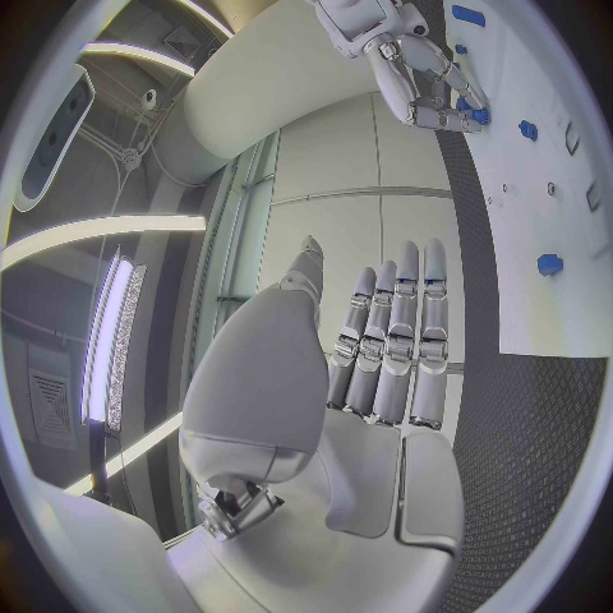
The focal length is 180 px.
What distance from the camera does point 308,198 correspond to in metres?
1.187

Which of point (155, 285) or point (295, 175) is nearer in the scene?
point (295, 175)

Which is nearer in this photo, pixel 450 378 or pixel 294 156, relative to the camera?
pixel 450 378

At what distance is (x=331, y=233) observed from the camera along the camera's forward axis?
108.6 centimetres

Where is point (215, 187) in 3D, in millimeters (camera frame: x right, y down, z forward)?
(-1244, -1282, 1864)

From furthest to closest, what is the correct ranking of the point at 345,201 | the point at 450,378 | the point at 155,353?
1. the point at 155,353
2. the point at 345,201
3. the point at 450,378

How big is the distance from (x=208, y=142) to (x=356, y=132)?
139.6 cm

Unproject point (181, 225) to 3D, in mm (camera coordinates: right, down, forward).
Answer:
(-1287, -675, 1388)

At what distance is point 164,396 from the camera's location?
153.9cm

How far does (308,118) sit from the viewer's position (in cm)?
130.3

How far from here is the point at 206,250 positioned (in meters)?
1.822

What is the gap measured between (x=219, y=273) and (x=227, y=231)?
0.468 meters

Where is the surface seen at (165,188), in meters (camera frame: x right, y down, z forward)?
(-1.840, -1.230, 1.547)

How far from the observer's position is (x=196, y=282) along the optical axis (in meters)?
1.714

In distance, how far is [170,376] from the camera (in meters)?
1.699

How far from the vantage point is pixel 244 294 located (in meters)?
1.858

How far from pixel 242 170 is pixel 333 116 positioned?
1.537 m

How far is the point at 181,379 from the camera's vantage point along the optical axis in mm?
1580

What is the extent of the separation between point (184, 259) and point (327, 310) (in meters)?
1.984

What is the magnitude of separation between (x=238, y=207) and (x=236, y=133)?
0.985 meters

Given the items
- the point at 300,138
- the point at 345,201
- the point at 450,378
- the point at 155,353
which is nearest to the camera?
the point at 450,378

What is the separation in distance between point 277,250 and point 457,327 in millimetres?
1220

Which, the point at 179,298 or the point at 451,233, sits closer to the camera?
the point at 451,233
